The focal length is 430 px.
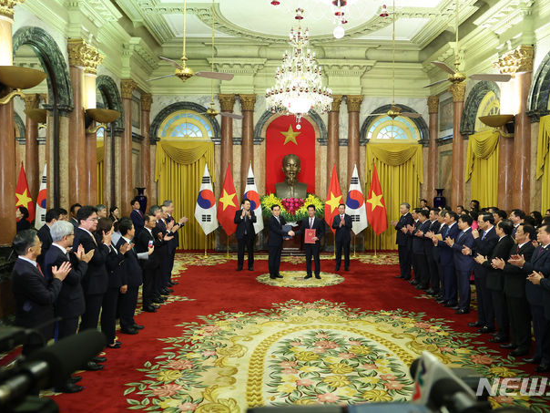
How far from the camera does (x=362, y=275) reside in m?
8.74

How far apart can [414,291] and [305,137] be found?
21.4ft

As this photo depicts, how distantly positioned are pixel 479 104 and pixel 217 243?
7681 millimetres

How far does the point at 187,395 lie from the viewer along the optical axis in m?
3.53

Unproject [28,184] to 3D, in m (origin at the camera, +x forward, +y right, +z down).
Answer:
(9.27, -5.18, -0.46)

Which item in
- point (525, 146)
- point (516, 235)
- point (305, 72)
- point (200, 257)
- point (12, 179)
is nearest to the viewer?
point (516, 235)

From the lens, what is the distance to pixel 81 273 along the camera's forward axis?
371cm

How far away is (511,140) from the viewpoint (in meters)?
8.26

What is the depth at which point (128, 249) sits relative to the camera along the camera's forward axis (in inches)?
187

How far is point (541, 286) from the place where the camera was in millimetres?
3649

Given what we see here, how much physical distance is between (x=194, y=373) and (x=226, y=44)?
981 centimetres

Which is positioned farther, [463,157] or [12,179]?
[463,157]

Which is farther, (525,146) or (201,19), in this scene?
(201,19)

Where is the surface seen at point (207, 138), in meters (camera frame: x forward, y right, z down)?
(12.59, -1.95, -1.97)

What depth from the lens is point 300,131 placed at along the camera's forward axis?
12.7m

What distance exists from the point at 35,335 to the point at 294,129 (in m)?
10.1

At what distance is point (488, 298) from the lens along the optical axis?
5.04m

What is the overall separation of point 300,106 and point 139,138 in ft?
17.4

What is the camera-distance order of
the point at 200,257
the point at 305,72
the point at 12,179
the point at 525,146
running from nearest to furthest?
the point at 12,179 → the point at 525,146 → the point at 305,72 → the point at 200,257

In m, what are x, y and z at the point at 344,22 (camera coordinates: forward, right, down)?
(10.00, 1.61, -4.25)

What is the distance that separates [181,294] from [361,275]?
12.0 ft

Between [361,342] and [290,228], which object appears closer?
[361,342]

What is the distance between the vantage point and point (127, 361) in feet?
14.0
